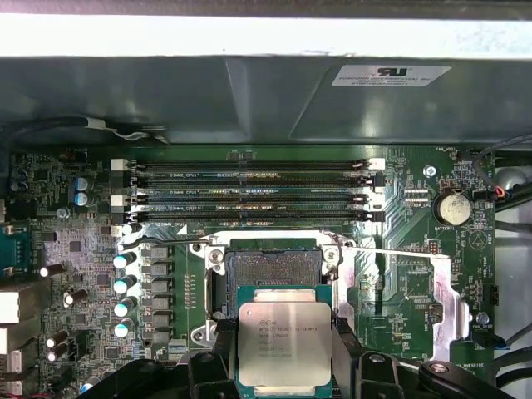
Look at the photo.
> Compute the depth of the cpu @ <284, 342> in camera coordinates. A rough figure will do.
6 inches
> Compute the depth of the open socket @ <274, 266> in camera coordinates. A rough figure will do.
8 inches
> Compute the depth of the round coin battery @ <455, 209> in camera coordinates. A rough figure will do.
8 inches
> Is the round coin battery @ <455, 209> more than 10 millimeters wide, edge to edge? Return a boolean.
true
